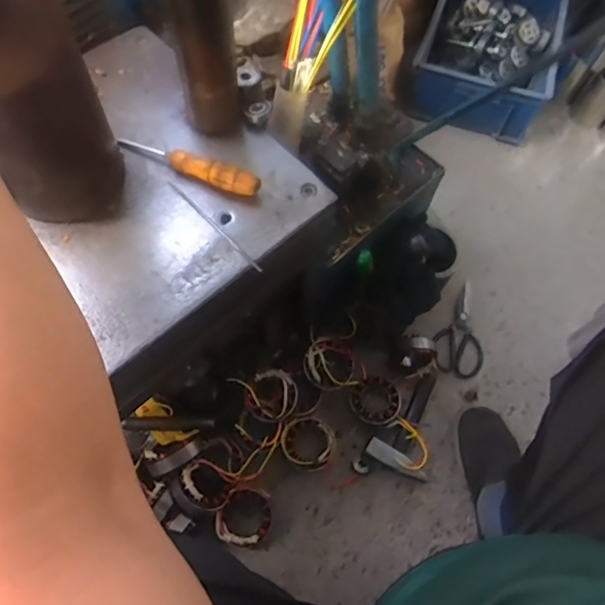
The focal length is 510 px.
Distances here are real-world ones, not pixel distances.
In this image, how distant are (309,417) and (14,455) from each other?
29.13 inches

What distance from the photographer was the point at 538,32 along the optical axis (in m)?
1.191

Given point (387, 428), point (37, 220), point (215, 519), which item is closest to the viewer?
point (37, 220)

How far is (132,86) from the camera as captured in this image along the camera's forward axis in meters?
0.655

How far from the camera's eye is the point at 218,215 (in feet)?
1.902

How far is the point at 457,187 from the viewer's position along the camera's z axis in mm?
1129

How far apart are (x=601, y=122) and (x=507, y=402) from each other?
28.73 inches

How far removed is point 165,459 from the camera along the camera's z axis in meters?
0.766

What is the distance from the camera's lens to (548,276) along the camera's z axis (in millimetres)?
1102

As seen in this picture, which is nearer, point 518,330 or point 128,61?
point 128,61

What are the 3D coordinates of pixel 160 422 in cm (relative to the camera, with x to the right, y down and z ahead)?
(-22.6, 19.1, 81.5)

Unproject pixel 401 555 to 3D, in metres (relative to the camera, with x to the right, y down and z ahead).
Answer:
(0.161, 0.412, 0.834)

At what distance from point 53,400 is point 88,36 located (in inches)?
29.55

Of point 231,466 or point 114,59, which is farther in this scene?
point 231,466

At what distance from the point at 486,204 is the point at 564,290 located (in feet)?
0.813

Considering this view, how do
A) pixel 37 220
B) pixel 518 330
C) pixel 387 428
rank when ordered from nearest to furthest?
pixel 37 220 < pixel 387 428 < pixel 518 330

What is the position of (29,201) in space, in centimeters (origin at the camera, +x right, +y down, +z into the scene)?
(-27.9, -10.3, 52.5)

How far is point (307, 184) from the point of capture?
23.91 inches

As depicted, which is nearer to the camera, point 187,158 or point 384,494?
point 187,158

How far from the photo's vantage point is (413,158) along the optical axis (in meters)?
0.856

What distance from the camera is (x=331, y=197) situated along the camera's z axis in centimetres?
60.2

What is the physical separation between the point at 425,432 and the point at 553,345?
338mm

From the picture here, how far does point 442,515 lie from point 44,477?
2.663 ft
